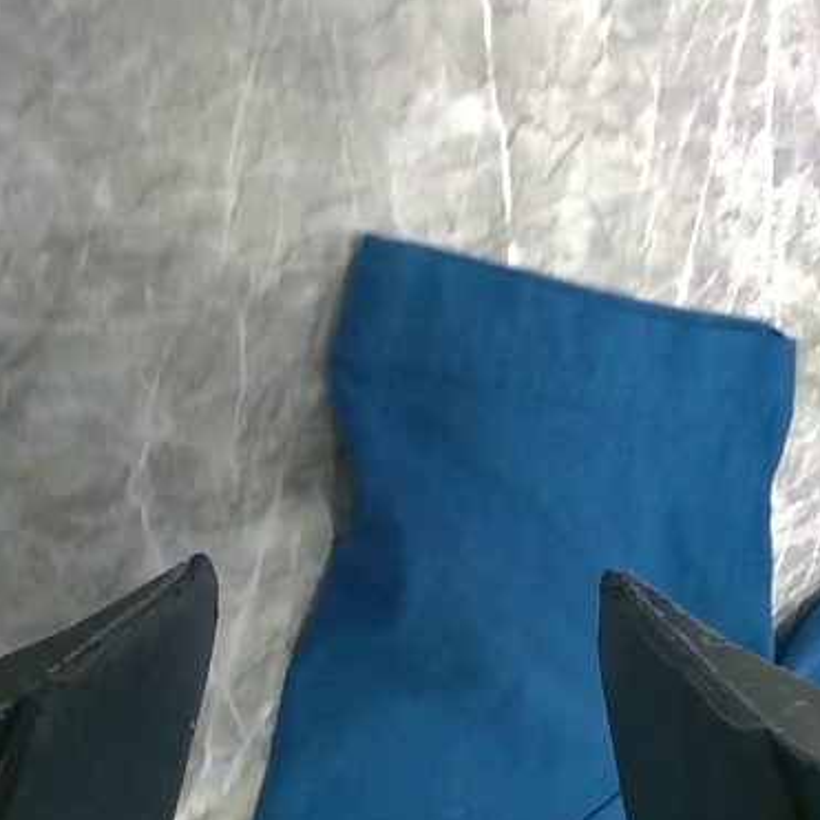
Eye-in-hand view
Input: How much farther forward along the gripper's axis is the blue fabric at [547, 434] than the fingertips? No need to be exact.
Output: 0.06 meters.
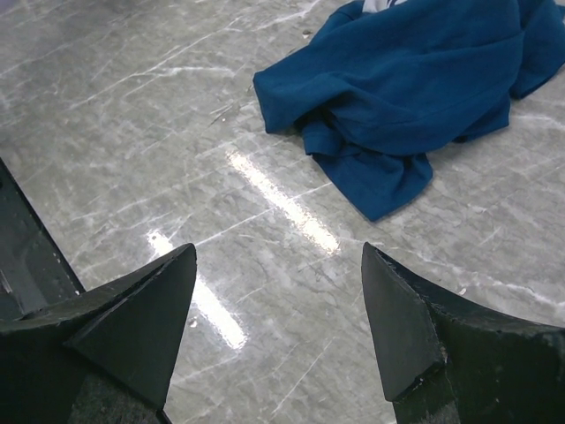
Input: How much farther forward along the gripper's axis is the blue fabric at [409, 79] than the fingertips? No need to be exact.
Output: 0.22 meters.
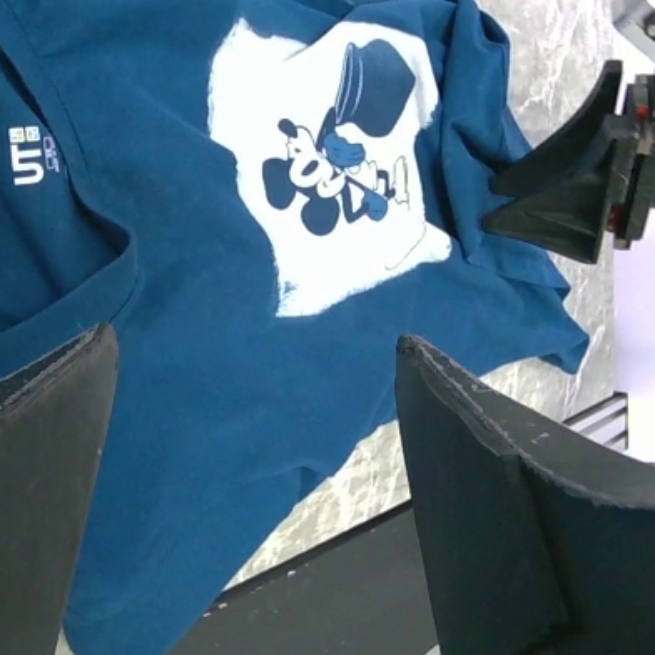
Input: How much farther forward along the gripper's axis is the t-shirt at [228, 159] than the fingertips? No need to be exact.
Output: 0.17 meters.
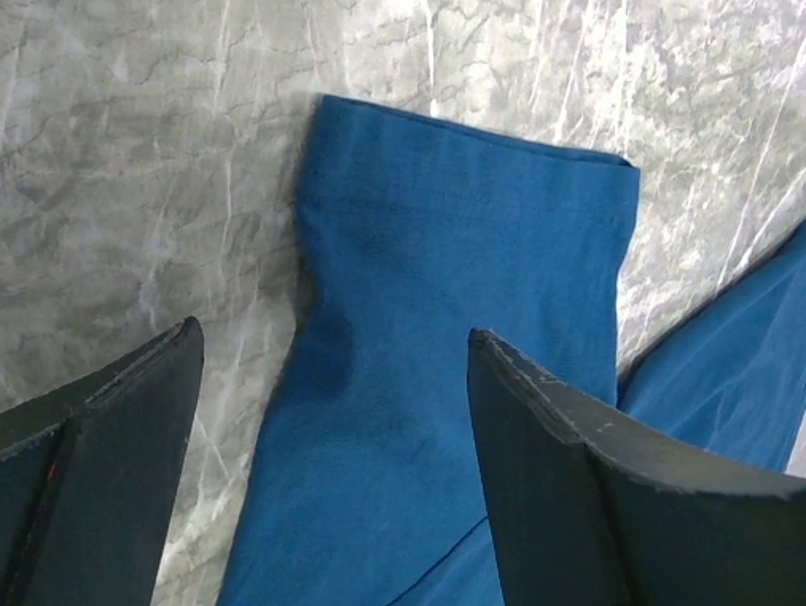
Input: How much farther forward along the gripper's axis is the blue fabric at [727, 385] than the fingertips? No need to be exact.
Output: 0.11 meters.
